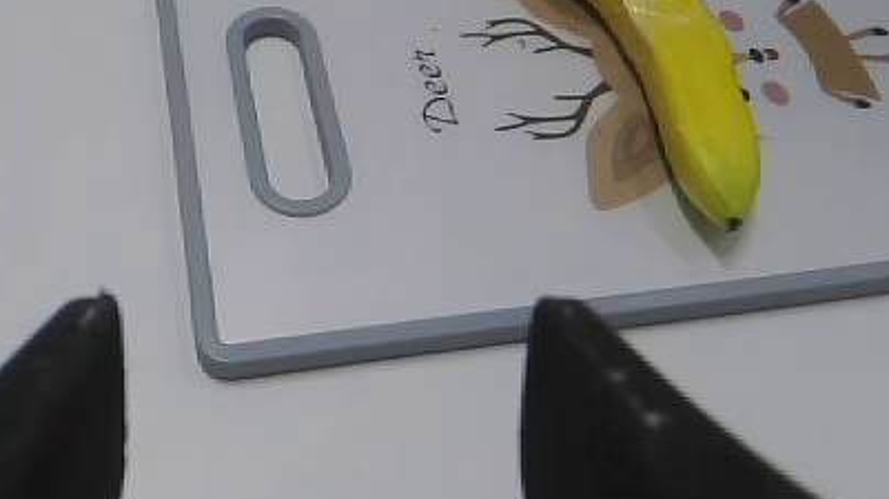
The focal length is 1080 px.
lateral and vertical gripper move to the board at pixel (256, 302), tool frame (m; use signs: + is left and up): 0.021, -0.135
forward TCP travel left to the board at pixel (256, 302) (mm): 238
